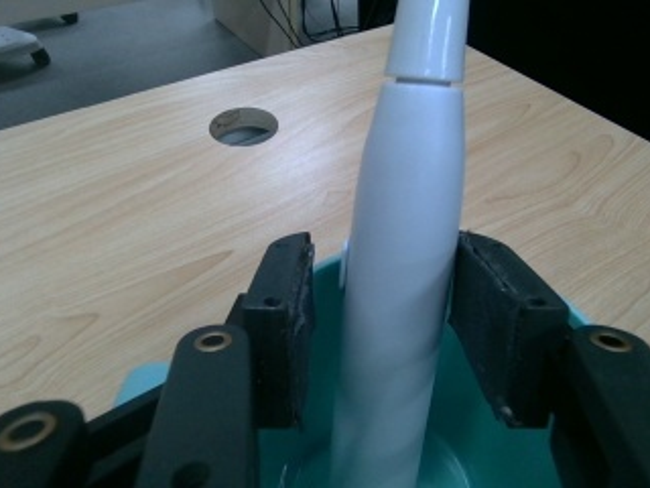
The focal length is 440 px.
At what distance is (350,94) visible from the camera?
35.6 centimetres

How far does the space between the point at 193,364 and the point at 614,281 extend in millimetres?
247

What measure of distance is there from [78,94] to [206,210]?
56.67 inches

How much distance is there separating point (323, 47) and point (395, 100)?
364mm

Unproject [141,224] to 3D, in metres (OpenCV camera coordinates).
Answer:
(-0.104, -0.011, 0.252)

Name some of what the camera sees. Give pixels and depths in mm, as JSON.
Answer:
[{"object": "white handle", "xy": [409, 204], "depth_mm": 87}]

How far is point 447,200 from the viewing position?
0.088 m

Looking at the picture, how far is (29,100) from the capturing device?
138.5 centimetres

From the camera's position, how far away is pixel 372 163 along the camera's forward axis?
89 millimetres

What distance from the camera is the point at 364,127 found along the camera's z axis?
32.6cm

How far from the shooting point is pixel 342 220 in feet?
0.854

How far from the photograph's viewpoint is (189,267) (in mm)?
233

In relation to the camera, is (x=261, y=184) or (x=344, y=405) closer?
(x=344, y=405)

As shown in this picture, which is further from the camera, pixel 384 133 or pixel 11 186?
pixel 11 186

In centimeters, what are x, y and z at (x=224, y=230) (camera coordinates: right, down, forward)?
(-5.7, -0.7, 25.1)

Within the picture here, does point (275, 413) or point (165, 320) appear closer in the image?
point (275, 413)

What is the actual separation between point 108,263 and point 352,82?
0.243 meters

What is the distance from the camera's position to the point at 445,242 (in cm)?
9.1
